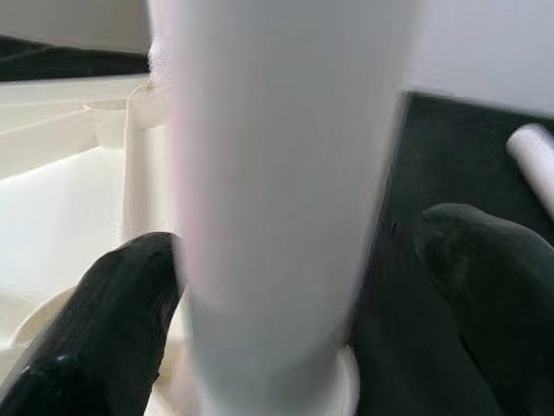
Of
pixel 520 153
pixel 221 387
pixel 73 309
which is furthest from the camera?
pixel 520 153

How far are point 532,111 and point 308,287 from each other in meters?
0.37

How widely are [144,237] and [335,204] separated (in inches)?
1.62

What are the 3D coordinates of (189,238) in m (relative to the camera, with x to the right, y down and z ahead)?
(-0.017, 0.006, 0.077)

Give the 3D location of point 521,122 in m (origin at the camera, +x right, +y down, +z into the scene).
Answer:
(0.223, -0.078, 0.364)

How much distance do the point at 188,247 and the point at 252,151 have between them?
28 millimetres

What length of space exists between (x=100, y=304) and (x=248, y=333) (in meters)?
0.03

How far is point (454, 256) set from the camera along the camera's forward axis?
0.266 feet

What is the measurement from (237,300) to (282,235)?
0.059 ft

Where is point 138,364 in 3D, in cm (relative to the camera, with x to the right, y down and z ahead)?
(-2.3, 2.6, 6.6)

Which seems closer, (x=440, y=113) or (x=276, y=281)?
(x=276, y=281)

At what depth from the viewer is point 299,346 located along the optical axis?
0.278 feet

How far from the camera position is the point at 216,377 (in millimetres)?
91

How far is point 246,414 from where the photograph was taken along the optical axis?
93 mm

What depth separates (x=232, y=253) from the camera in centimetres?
7.2

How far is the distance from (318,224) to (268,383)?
0.137ft

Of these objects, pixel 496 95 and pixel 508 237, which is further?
pixel 496 95

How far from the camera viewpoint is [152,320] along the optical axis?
7.1 cm

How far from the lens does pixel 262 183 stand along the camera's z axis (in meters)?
0.06

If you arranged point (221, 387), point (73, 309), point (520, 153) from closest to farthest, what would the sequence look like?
point (73, 309) < point (221, 387) < point (520, 153)

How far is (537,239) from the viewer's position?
75mm

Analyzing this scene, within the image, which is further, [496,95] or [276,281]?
[496,95]

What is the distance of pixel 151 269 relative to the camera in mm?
74
